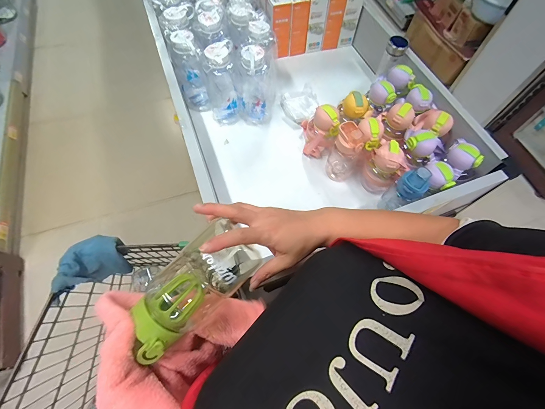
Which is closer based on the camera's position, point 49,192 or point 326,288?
point 326,288

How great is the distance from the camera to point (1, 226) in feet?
4.814

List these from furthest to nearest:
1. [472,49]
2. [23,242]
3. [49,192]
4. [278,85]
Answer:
[472,49], [49,192], [23,242], [278,85]

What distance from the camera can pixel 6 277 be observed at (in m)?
1.341

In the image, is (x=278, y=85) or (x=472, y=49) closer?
(x=278, y=85)

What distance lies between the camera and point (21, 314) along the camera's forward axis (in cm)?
134.0

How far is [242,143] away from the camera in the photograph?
920mm

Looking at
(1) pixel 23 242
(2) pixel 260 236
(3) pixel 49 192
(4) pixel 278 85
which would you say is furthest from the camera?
(3) pixel 49 192

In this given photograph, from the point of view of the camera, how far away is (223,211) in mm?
317

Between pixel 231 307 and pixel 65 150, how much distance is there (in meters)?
2.018

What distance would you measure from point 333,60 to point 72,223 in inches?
65.19

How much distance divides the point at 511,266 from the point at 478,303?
0.032m

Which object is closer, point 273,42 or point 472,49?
point 273,42

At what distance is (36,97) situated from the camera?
2044 millimetres

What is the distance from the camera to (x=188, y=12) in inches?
33.98

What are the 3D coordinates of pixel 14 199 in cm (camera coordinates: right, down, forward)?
(-146.5, -3.1, 160.0)

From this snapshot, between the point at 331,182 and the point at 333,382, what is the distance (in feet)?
2.299

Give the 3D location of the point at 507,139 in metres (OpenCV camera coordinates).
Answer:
(1.713, -0.471, 1.861)

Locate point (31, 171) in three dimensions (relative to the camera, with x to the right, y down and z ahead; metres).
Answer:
(-1.475, -0.201, 1.724)

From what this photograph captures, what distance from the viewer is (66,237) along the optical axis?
153.2cm

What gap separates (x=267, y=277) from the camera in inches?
13.25

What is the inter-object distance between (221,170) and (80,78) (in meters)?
2.057

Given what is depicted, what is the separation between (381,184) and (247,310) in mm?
548
